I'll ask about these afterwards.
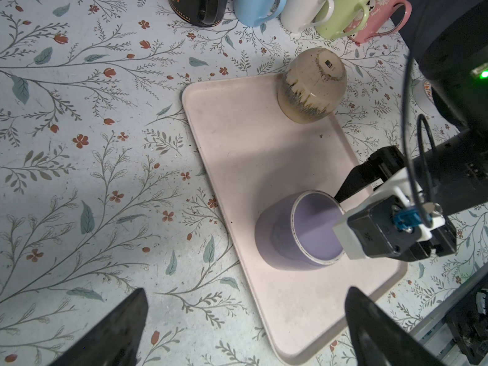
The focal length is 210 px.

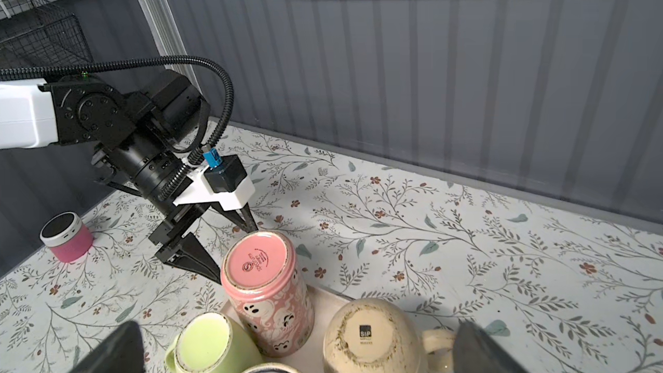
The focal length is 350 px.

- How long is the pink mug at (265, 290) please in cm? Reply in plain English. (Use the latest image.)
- It's 13.7 cm long.
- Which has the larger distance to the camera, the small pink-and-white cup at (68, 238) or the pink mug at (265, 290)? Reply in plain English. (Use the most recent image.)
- My answer is the small pink-and-white cup.
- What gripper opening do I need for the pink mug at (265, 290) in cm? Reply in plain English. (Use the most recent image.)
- Looks like 7.8 cm.
